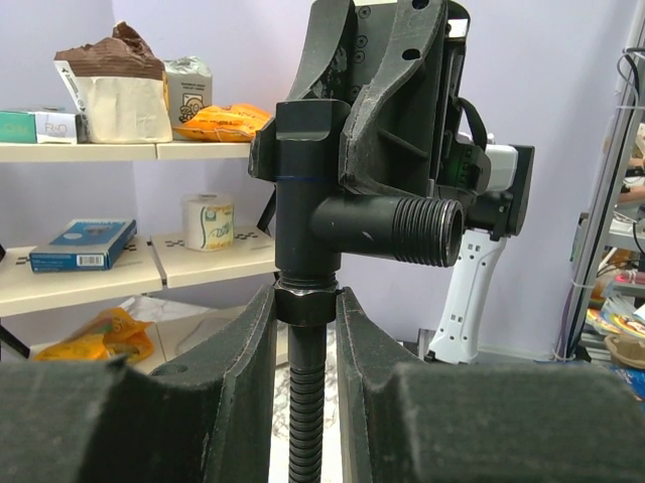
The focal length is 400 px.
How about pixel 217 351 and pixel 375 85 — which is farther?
pixel 375 85

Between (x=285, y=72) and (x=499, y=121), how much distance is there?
432mm

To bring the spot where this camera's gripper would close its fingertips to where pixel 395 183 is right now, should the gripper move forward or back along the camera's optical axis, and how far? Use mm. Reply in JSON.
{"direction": "forward", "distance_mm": 31}

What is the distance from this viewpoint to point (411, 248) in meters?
0.117

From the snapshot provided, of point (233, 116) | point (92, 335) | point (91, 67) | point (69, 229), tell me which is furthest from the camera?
point (69, 229)

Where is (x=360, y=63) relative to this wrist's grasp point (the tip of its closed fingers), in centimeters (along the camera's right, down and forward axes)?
(2.4, -11.1, 4.9)

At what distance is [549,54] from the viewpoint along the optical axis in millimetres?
690

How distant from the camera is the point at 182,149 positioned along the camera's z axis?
568 mm

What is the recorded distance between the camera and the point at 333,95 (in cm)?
18.7

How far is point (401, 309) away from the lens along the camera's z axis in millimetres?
928

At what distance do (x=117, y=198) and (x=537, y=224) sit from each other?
0.942 m

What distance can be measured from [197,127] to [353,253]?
56.9 cm

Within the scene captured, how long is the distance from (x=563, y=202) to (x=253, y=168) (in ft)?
2.601

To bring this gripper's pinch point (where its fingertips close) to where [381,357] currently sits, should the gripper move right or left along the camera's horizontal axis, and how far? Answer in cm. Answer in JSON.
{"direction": "right", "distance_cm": 1.8}

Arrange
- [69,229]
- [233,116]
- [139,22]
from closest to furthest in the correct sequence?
[233,116], [69,229], [139,22]

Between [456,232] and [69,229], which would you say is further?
[69,229]

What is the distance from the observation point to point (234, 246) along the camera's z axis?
2.547ft

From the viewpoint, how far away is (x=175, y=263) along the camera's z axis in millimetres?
673

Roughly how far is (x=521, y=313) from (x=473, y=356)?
355mm

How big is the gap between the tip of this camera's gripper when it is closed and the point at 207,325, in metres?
0.758

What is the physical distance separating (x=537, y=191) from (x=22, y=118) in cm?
85.1

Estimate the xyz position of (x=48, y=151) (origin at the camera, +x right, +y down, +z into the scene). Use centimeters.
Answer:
(-34.8, -12.0, 49.1)

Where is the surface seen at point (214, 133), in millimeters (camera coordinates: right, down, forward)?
(-174, -178, 618)

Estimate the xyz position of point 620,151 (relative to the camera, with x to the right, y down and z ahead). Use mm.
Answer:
(514, -166, 679)

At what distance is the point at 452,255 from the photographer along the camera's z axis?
0.118 m

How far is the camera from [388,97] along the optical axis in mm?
153

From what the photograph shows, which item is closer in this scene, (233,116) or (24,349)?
(233,116)
